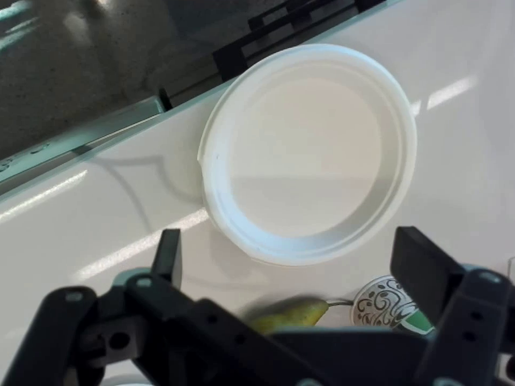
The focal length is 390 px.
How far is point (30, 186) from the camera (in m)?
0.380
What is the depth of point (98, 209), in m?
0.390
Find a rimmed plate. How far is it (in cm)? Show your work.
Location: (307, 161)
Opposite edges: (229, 239), (386, 70)
Apparent size = √((386 - 229)² + (239 - 70)²) = 231 px
True size ≈ 21.7 cm
Distance = focal length · true size / apparent size = 390 · 21.7 / 231 = 36.6 cm
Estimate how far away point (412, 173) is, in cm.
40.2
